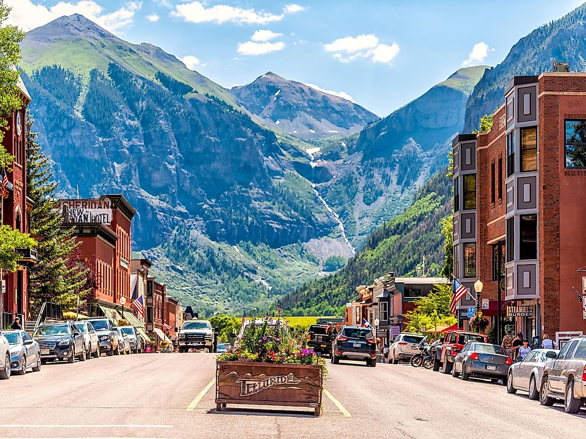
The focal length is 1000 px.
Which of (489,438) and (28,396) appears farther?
(28,396)

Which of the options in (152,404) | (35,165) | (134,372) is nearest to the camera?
(152,404)

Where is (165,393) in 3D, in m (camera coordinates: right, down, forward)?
(-3.16, 4.33, 24.84)

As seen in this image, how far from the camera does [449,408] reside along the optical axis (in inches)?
915

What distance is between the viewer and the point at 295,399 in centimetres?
1975

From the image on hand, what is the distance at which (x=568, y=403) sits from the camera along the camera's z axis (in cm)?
2344

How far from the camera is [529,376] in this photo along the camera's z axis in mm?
28696

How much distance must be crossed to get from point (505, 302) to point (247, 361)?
35005 millimetres

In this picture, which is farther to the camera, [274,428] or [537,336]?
[537,336]

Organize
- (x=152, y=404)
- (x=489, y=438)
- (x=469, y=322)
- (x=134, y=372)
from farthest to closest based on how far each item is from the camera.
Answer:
(x=469, y=322), (x=134, y=372), (x=152, y=404), (x=489, y=438)

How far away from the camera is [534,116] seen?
45.8m

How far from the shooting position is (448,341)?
47074 mm

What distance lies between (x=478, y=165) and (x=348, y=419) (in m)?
41.3

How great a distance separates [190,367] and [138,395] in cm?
1508

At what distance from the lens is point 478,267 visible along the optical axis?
58.6 metres

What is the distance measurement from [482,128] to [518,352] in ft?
102

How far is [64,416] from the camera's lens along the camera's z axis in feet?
60.8

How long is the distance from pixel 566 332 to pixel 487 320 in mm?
14231

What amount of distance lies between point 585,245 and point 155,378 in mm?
22105

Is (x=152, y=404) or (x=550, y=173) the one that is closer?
(x=152, y=404)

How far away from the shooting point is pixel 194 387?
1073 inches

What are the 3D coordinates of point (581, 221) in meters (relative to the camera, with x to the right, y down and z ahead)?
(12.87, 0.11, 44.76)

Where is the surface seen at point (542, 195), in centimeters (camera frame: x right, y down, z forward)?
(1127, -108, 4522)
